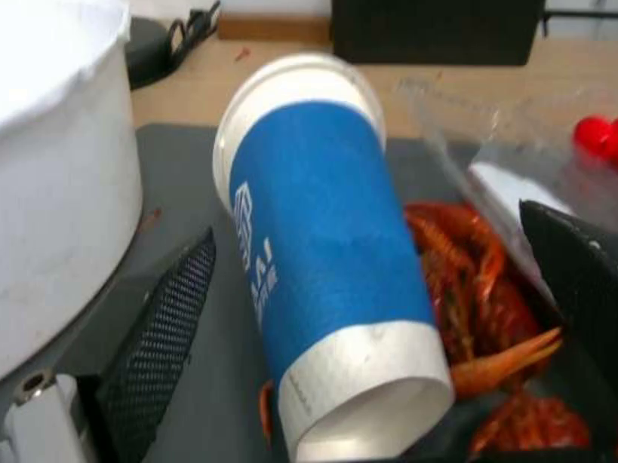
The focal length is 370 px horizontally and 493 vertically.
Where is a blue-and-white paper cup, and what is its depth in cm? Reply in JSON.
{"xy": [353, 348], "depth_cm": 10.5}
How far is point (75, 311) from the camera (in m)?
0.185
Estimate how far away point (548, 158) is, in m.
0.224
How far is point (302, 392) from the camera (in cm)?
10.4
